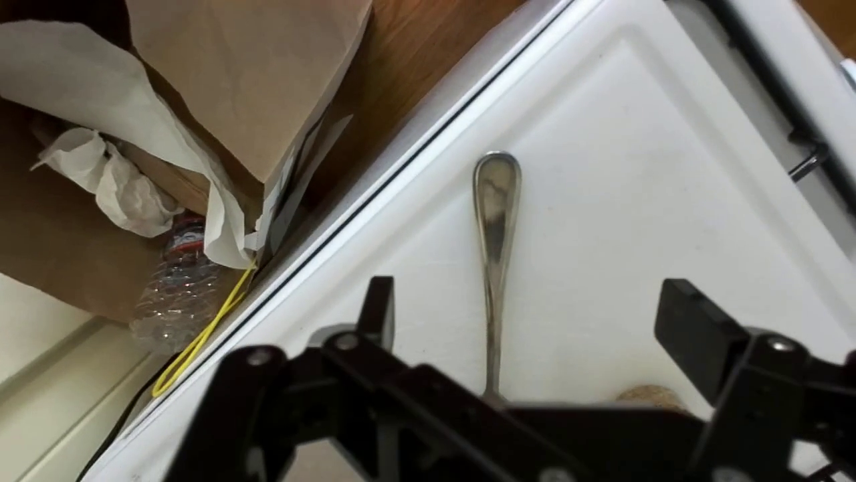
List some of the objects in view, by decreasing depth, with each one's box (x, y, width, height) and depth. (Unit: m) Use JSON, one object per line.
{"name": "clear plastic bottle", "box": [130, 213, 91, 141], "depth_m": 0.458}
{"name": "crumpled white paper", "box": [32, 128, 151, 110], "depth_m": 0.452}
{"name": "crumpled white paper", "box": [0, 21, 250, 247], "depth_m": 0.389}
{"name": "yellow cord", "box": [151, 263, 104, 135], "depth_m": 0.370}
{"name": "brown paper bag", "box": [0, 0, 370, 321], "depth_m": 0.361}
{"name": "silver metal spoon", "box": [473, 152, 48, 254], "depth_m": 0.229}

